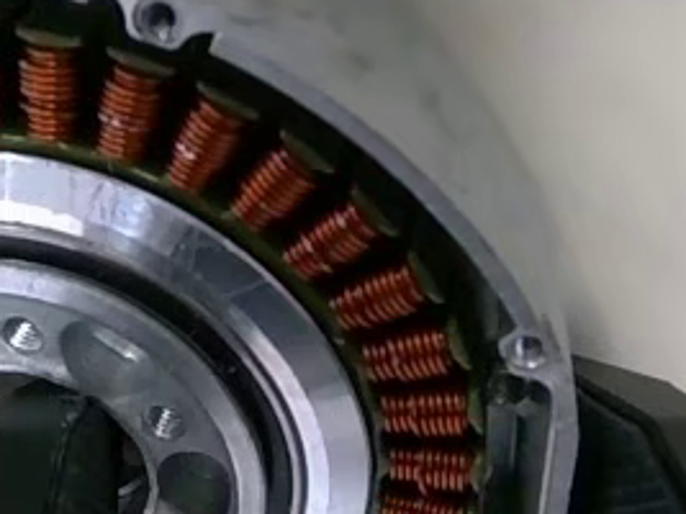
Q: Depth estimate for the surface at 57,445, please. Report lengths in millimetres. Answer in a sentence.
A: The surface at 57,445 sits 78 millimetres from the camera.
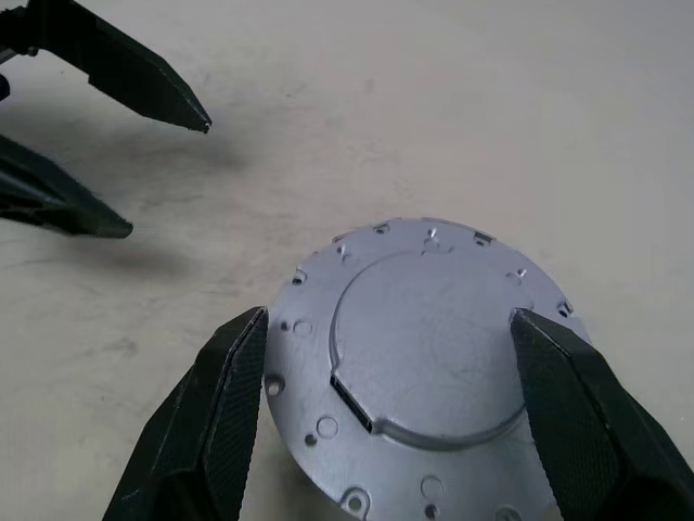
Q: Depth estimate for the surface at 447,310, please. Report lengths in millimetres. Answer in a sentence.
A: The surface at 447,310 sits 107 millimetres from the camera.
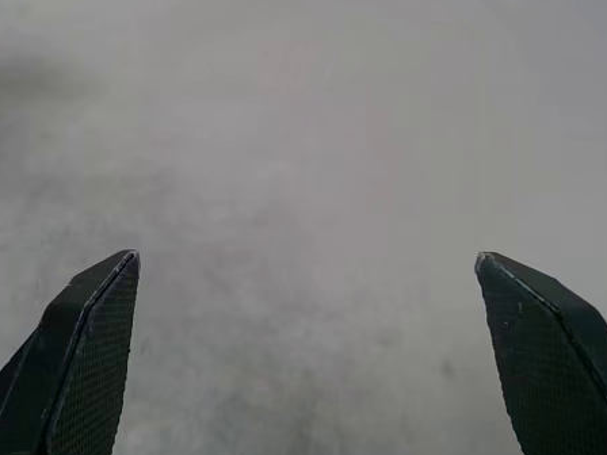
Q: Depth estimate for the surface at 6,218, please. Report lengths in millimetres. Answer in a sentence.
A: The surface at 6,218 sits 216 millimetres from the camera.
